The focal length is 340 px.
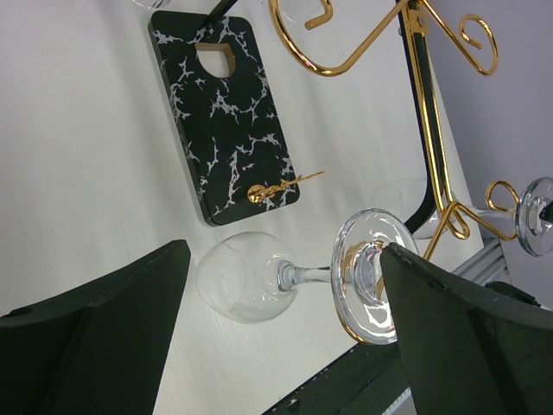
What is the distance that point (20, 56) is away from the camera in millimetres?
324

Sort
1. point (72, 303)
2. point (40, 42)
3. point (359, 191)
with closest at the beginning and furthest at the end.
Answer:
point (72, 303), point (40, 42), point (359, 191)

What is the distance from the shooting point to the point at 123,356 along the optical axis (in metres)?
0.092

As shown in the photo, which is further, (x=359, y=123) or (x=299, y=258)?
(x=359, y=123)

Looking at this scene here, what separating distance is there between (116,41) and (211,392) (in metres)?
0.411

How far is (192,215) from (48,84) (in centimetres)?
19.5

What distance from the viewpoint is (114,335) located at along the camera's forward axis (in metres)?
0.087

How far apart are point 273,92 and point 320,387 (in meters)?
0.422

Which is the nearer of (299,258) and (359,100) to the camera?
(299,258)

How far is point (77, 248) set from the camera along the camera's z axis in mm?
329

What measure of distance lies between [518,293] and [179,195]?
1.762ft

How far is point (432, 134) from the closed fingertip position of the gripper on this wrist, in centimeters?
15.6

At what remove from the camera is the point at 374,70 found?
2.073 ft

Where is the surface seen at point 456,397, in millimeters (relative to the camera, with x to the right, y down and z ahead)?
(44, 48, 84)

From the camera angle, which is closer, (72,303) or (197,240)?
(72,303)

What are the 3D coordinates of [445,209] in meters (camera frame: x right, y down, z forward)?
(0.117, 0.001, 0.239)

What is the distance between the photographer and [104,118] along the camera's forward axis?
0.358 m

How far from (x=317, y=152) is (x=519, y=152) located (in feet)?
1.668

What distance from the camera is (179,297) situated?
0.140 metres

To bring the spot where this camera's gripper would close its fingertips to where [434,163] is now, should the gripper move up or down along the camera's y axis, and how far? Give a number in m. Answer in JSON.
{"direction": "up", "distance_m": 0.051}

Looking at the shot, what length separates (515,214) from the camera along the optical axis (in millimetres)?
292

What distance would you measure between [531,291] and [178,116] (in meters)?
0.863

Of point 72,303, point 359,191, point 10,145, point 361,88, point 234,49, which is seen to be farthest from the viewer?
point 361,88

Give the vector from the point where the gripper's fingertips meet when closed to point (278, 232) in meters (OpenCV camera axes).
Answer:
(-0.004, 0.014, 0.313)

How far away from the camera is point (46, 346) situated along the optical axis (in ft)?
0.206

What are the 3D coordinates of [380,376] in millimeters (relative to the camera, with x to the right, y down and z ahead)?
(157, 265, 528)

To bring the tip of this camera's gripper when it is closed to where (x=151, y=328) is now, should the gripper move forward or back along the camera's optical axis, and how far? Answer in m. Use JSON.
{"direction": "back", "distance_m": 0.039}
